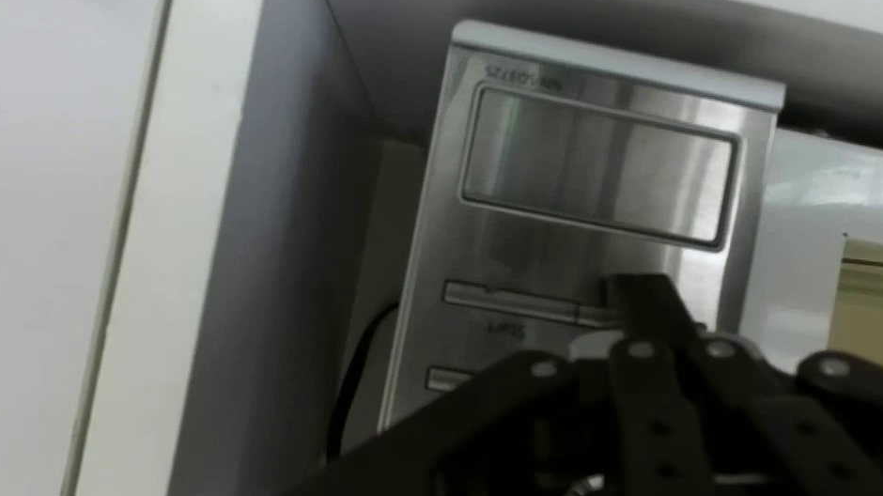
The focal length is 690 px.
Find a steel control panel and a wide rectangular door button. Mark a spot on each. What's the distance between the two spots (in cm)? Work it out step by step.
Steel control panel: pixel (561, 260), depth ≈ 17.1 cm
Wide rectangular door button: pixel (598, 164), depth ≈ 17.1 cm
Gap in the image plane ≈ 2.6 cm
Depth gap = 17.1 − 17.1 = 0.0 cm
Straight-line distance = √(gap in the image plane² + depth gap²) = √(2.6² + 0.0²) = 2.6 cm
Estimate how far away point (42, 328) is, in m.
0.15
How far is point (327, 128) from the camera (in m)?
0.27
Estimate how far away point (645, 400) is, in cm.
10.4
